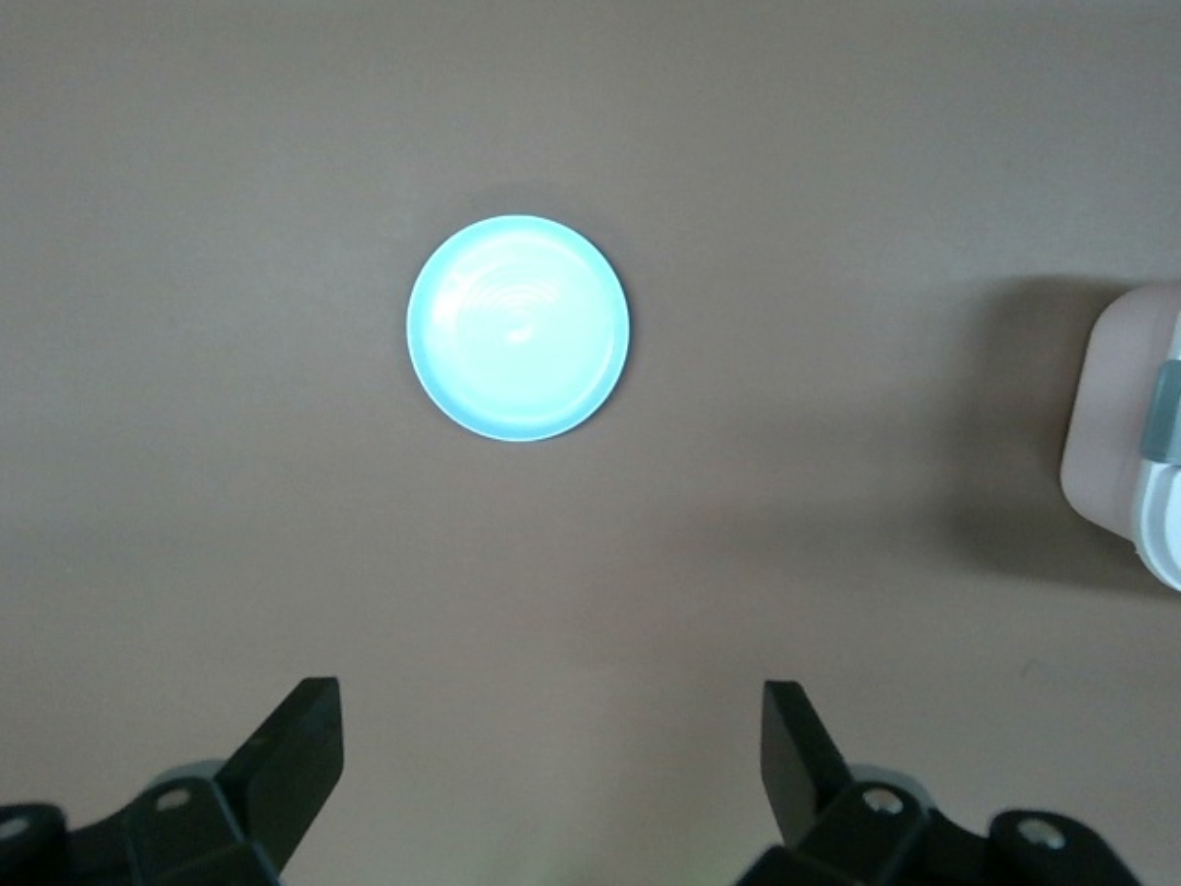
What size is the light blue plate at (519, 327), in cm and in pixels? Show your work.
Actual span: about 18.5 cm
Edge pixels: (517, 216), (517, 440)
Span in the image = 440 - 216 = 224 px
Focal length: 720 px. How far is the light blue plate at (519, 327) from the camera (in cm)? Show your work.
Distance from the camera = focal length * actual span / span in the image = 720 * 18.5 / 224 = 59.5 cm
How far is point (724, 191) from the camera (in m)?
0.586
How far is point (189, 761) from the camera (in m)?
0.692
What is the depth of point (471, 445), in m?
0.629
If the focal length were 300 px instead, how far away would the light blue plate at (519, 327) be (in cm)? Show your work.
Distance from the camera = focal length * actual span / span in the image = 300 * 18.5 / 224 = 24.8 cm
